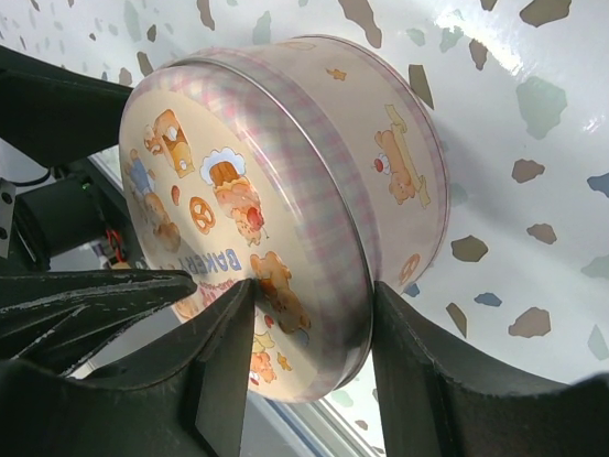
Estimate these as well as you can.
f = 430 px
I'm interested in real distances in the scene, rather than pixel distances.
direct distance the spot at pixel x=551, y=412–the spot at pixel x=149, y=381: 2.1 inches
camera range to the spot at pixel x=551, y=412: 1.6 inches
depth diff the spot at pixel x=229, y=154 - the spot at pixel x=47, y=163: -3.7 inches
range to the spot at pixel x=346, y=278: 4.8 inches
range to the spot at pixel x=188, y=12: 9.5 inches
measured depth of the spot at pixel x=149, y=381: 2.6 inches
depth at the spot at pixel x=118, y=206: 15.7 inches
